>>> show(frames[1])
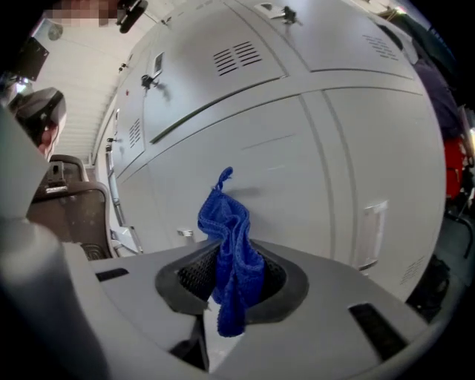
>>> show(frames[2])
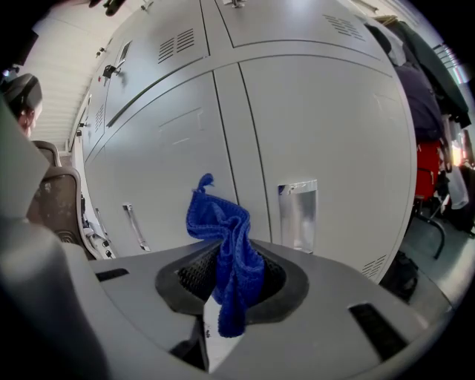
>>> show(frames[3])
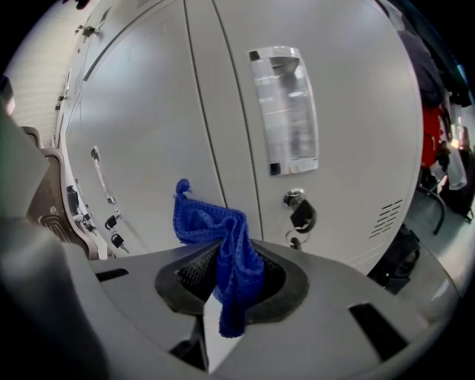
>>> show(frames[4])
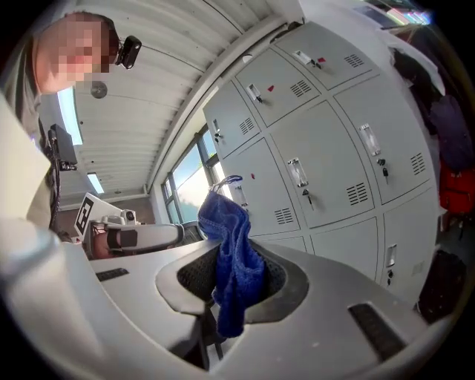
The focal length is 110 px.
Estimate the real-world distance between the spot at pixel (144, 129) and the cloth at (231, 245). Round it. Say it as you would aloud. two hundred fifty-three centimetres
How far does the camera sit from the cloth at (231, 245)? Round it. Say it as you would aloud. nine centimetres
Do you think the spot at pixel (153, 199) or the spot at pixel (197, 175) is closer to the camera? the spot at pixel (197, 175)
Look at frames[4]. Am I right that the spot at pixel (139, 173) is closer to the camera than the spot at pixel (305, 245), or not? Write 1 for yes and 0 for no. 0
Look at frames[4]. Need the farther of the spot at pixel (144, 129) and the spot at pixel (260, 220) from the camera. the spot at pixel (144, 129)
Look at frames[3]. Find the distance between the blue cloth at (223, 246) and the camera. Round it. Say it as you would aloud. nine centimetres
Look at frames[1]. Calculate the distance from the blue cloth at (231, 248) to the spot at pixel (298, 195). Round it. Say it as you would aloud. nine centimetres
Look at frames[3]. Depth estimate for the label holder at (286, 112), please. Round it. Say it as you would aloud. seven centimetres
